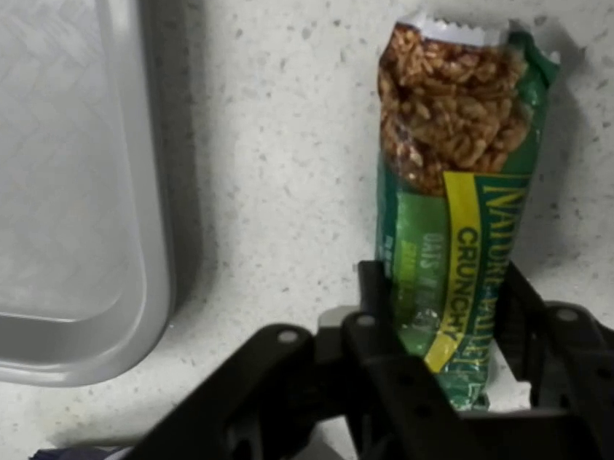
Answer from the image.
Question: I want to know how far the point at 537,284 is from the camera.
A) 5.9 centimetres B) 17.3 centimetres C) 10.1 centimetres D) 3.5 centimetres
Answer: B) 17.3 centimetres

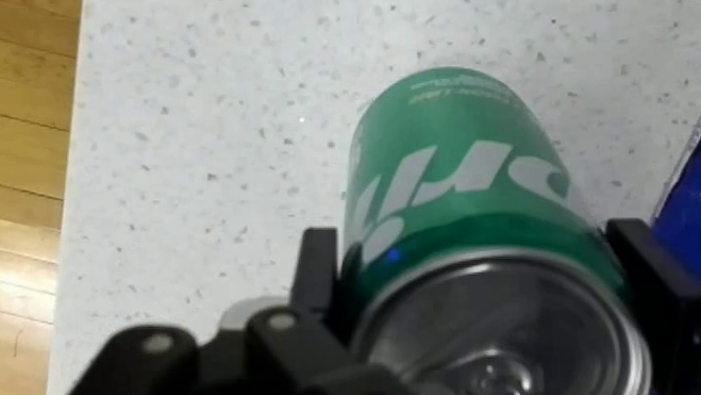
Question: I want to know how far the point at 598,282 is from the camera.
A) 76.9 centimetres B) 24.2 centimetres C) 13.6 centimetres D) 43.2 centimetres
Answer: C) 13.6 centimetres

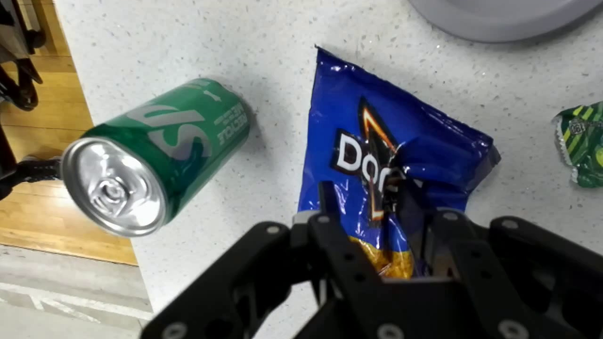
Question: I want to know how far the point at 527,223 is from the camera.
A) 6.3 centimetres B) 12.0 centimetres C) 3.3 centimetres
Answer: B) 12.0 centimetres

